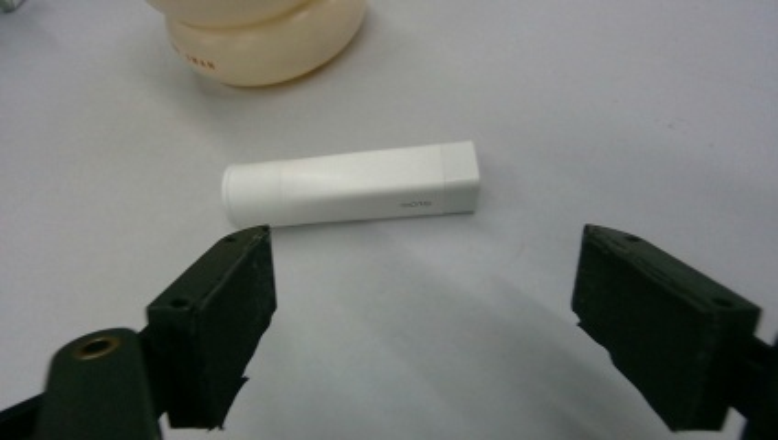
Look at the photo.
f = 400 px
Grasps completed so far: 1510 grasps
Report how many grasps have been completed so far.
1510 grasps
Before the grasp: does the stick at pixel (355, 184) fit within a 1.3 cm grip aperture?
no
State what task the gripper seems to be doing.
It seems to be reaching with open jaws to pick up the slim white object.
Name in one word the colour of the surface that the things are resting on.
White
wondering how long the stick at pixel (355, 184) is
(in cm) Round it. Reply in plain English.
At full length, the stick at pixel (355, 184) measures close to 9 cm.
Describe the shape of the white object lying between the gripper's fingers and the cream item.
It is a long, slim bar with one rounded end and one squared end.
